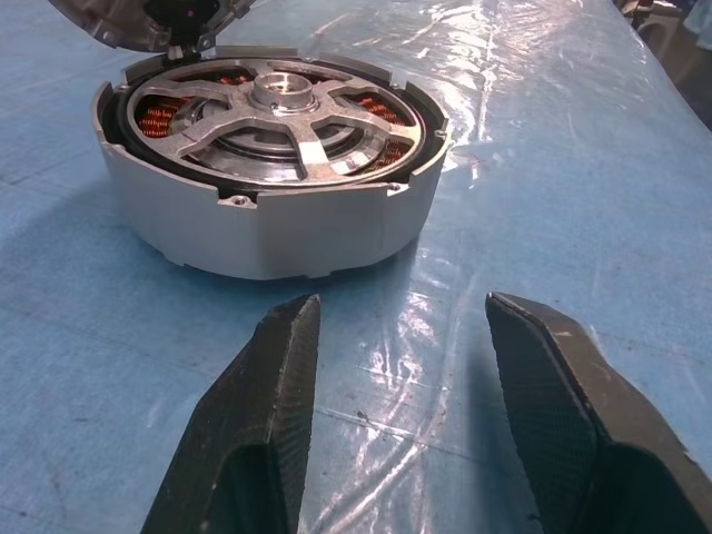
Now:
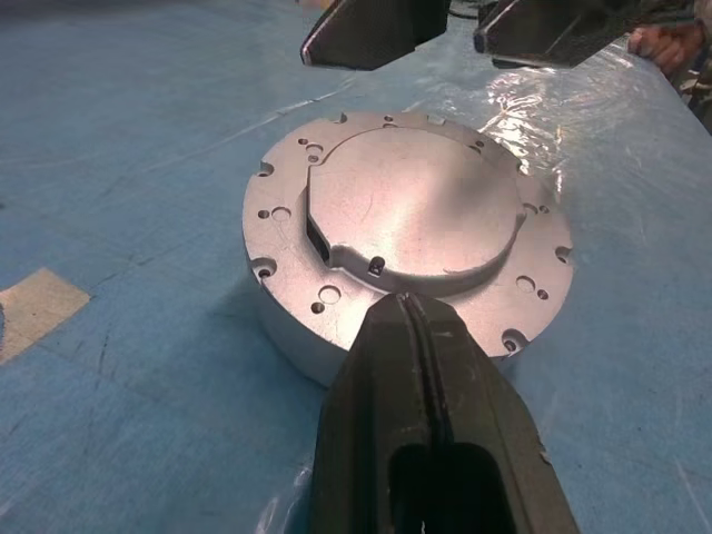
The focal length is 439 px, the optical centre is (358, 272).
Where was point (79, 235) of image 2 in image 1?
out of view
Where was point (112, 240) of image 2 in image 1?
out of view
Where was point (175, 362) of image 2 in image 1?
[50, 276]
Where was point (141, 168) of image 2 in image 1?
[18, 89]
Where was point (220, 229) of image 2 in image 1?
hidden
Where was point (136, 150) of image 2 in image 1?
[11, 71]
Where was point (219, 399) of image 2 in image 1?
[101, 308]
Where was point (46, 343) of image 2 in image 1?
out of view
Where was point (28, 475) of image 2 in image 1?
out of view
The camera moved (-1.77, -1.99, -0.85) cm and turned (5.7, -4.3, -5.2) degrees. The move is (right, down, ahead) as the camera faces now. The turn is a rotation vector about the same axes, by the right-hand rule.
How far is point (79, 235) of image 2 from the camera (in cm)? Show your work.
In image 1: out of view, so can't triangulate
Estimated depth ≈ 15.5 cm
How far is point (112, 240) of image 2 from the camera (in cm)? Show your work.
In image 1: out of view, so can't triangulate
Estimated depth ≈ 15.5 cm
